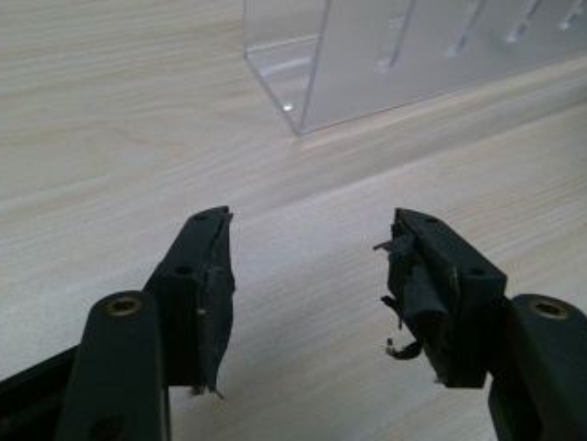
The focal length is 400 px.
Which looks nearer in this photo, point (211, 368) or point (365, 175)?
point (211, 368)

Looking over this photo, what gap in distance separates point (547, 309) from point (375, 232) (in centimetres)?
10.4

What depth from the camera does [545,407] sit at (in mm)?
54

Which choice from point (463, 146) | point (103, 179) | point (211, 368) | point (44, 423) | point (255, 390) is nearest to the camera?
point (44, 423)

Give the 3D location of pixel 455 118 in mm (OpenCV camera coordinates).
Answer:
(87, -55, 216)

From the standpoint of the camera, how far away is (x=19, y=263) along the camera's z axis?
0.146 meters

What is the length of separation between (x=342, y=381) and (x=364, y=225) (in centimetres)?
6.6

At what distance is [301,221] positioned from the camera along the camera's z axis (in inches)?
6.73

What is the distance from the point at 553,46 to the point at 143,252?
0.814ft

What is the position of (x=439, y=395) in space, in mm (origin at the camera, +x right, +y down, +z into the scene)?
(51, 61, 140)

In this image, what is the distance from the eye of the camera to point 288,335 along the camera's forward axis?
0.475 feet

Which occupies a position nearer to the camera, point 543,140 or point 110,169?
point 110,169

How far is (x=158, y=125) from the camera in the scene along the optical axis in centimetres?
18.9

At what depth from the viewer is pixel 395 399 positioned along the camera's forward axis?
138mm

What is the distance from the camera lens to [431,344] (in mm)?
80

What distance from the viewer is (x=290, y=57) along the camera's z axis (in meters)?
0.220

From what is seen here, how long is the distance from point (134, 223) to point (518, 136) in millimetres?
193

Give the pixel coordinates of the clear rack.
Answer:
(441, 56)
